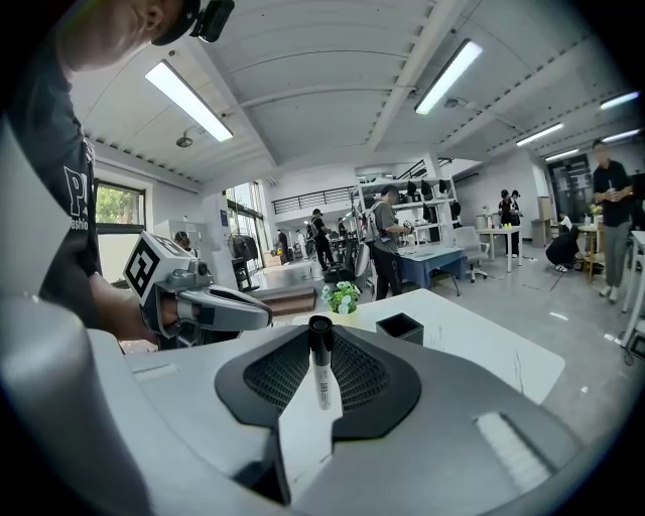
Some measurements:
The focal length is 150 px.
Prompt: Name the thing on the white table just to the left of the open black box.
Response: a small plant with white flowers

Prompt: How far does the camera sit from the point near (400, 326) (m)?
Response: 0.37

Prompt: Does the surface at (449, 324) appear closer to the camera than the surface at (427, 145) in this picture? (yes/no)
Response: yes

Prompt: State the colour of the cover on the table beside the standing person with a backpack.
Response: blue

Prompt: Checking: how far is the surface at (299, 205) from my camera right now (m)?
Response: 4.59

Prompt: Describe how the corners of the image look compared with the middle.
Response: dark, with black vignetting

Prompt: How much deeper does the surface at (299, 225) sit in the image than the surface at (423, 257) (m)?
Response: 3.08

